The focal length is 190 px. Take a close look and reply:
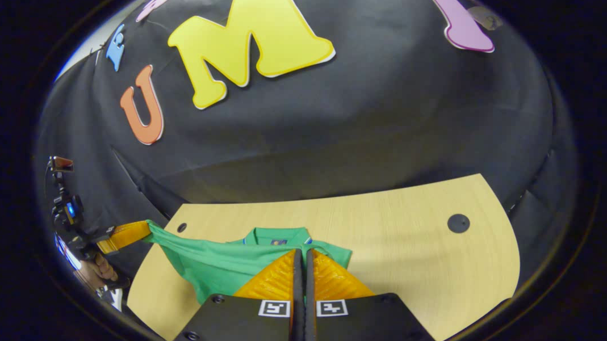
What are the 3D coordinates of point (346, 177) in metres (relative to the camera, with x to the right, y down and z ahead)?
(0.101, 0.020, 0.427)

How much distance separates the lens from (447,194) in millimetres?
339

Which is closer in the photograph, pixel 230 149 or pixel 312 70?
pixel 312 70

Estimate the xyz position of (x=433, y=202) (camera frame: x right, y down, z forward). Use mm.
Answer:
(304, 85, 342)

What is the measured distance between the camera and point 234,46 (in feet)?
0.866

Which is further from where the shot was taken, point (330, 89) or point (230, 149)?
point (230, 149)

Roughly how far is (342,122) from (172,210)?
925mm

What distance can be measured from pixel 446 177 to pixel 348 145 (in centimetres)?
28.8

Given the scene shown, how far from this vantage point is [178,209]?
66.8cm

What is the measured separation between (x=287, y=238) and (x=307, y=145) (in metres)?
0.247

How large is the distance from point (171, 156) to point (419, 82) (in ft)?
2.326

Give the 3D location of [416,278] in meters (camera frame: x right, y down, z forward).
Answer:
(0.199, 0.215, 0.219)

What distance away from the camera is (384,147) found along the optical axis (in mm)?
353

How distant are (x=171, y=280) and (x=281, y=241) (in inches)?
15.39

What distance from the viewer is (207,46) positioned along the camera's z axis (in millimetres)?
265

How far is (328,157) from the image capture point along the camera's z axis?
39.6 centimetres

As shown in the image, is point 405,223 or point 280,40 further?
point 405,223

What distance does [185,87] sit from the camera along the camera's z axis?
0.340 m

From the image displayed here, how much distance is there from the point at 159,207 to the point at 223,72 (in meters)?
0.877

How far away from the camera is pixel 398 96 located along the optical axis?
0.905 feet

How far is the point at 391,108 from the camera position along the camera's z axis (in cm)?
29.4

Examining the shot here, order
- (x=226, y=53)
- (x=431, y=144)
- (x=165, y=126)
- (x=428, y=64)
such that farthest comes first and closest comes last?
(x=165, y=126), (x=431, y=144), (x=226, y=53), (x=428, y=64)

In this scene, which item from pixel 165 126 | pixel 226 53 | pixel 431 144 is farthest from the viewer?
pixel 165 126
